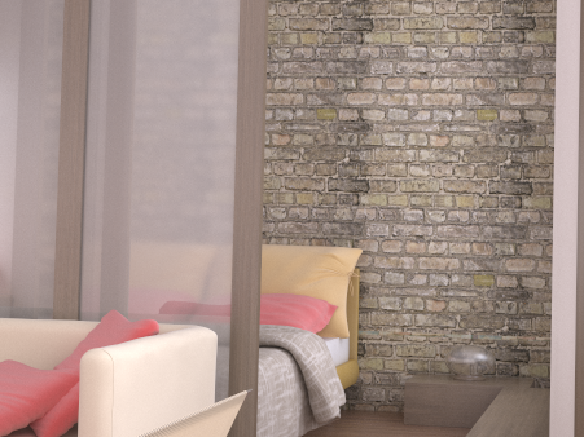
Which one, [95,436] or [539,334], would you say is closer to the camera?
[95,436]

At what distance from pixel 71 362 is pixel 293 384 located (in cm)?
183

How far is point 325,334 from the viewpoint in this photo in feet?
22.1

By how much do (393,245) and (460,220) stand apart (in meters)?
0.44

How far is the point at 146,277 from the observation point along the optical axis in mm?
4380

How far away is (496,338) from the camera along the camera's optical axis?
22.3ft

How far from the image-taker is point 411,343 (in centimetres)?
695

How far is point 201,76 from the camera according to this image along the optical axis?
4330mm

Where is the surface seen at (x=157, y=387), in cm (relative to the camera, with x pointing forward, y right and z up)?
(359, -41, -51)

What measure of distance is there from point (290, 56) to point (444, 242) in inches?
59.7

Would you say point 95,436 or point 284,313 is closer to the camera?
point 95,436

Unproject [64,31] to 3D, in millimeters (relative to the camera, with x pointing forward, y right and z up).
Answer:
(4475, -861, 714)

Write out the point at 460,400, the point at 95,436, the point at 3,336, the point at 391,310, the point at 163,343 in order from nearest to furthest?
1. the point at 95,436
2. the point at 163,343
3. the point at 3,336
4. the point at 460,400
5. the point at 391,310

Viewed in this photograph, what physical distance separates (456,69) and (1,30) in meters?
3.12

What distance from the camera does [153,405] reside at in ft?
11.7

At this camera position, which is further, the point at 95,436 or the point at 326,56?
the point at 326,56

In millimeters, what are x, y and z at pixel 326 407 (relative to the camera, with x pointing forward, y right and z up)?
(5603, 173, -916)

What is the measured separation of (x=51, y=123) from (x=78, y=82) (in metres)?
0.21

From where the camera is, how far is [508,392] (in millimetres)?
6130

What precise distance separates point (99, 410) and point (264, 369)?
197cm

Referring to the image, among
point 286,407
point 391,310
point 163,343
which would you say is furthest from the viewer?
point 391,310

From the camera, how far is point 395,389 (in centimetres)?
697

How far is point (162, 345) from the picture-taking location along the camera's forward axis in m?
3.64
